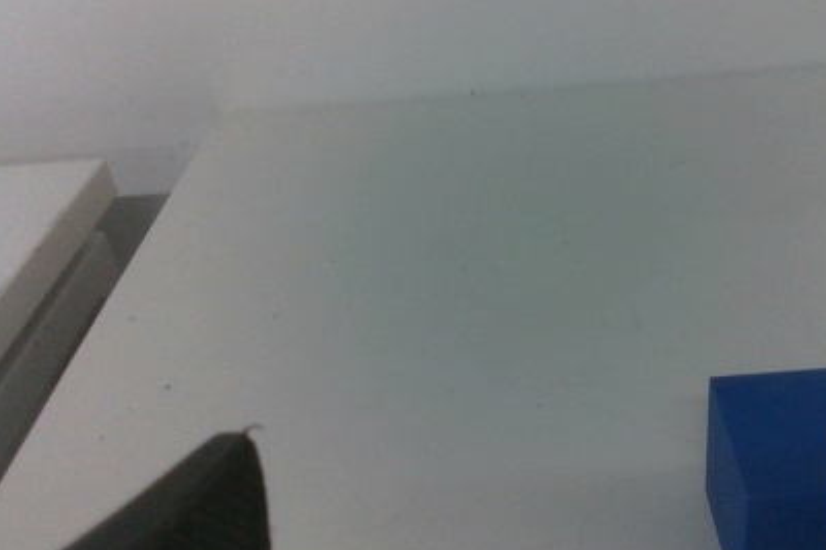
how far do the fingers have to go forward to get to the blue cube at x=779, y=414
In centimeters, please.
14.0
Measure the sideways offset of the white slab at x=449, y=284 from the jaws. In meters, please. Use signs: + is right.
-0.038
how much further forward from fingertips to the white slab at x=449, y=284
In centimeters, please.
30.8
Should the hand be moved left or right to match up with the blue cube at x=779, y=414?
right
